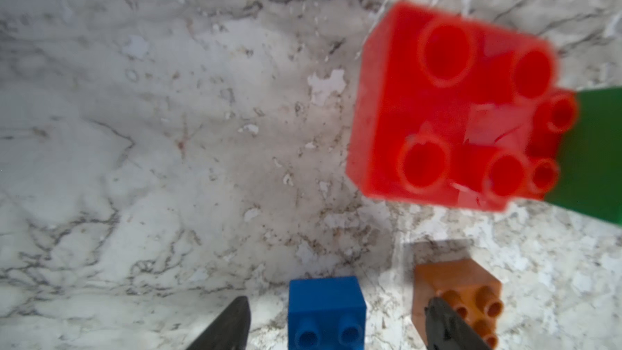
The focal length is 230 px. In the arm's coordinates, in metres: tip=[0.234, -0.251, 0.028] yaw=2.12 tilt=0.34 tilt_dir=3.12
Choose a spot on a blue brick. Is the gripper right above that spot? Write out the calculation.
Blue brick: pixel (325, 322)
Spot straight below the gripper: (335, 306)
Offset right in the picture ≈ -0.005 m
Offset up in the picture ≈ -0.002 m
Picture right, in the arm's axes = (cos(yaw), sin(yaw)) = (cos(2.12), sin(2.12)) = (-0.522, 0.853)
Picture up, in the arm's axes = (-sin(yaw), cos(yaw)) = (-0.853, -0.522)
Move = offset right × picture right + offset up × picture up = -0.005 × (-0.522, 0.853) + (-0.002) × (-0.853, -0.522) = (0.004, -0.003) m
Goal = tip + move = (0.234, -0.251) + (0.004, -0.003) = (0.238, -0.254) m
Distance to move = √(0.004² + (-0.003)²) = 0.005 m
Lined up (within 0.02 m)? 0.005 < 0.02, so yes
